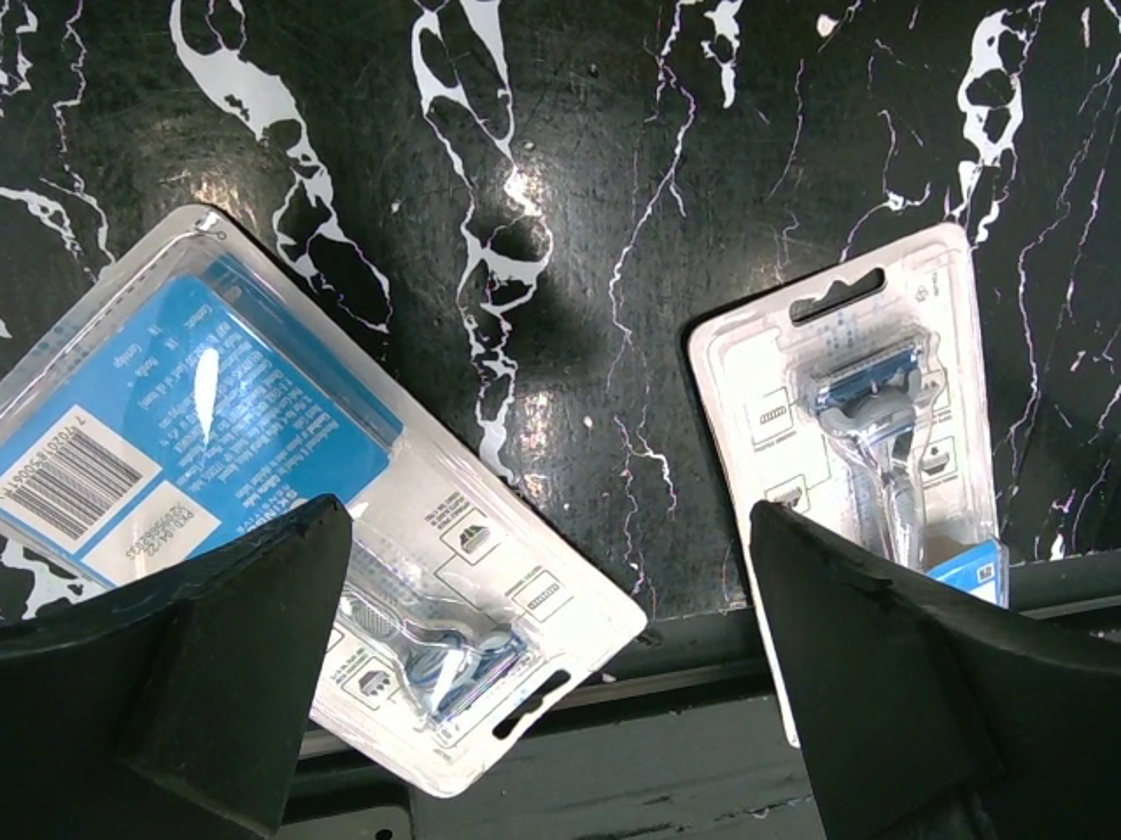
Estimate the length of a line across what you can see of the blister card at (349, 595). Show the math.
Real size ≈ 19.7 cm
Opposite edges: (60, 321), (509, 746)
Apparent size = √((509 - 60)² + (746 - 321)²) = 618 px
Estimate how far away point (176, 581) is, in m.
0.09
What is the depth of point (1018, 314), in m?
0.24
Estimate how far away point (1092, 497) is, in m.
0.28
